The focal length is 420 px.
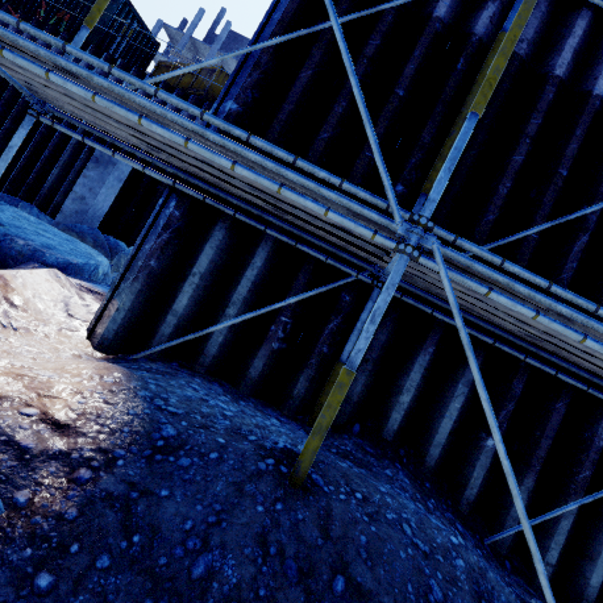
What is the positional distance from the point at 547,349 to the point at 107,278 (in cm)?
706

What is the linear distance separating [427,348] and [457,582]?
6.97 ft

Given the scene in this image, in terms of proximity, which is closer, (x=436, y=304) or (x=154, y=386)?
(x=154, y=386)

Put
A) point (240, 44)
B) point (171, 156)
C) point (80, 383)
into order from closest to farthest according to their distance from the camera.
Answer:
point (80, 383)
point (171, 156)
point (240, 44)

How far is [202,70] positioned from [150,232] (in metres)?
12.6

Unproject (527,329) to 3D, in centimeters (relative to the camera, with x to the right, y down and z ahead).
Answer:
(207, 26, 365)

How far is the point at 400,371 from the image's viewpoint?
14.2 ft

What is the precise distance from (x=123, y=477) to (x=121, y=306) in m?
2.54

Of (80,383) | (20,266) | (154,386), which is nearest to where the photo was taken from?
(80,383)

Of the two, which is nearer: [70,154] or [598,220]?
[598,220]

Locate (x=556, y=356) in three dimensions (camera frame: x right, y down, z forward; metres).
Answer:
(2.76, 0.59, 4.29)

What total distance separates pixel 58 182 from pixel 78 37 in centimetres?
1000

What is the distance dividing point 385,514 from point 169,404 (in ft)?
5.51

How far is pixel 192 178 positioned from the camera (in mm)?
4482

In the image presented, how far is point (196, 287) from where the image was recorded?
14.8 feet

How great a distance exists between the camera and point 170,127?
335 centimetres

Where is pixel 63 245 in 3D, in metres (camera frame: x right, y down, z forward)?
(-3.87, -0.92, 7.40)

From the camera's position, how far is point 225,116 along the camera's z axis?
184 inches

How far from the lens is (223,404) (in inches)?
135

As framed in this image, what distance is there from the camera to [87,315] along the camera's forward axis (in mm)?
5238

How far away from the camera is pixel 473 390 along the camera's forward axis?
425 centimetres

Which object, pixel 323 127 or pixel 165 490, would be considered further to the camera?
pixel 323 127

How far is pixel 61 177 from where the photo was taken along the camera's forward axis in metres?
13.5
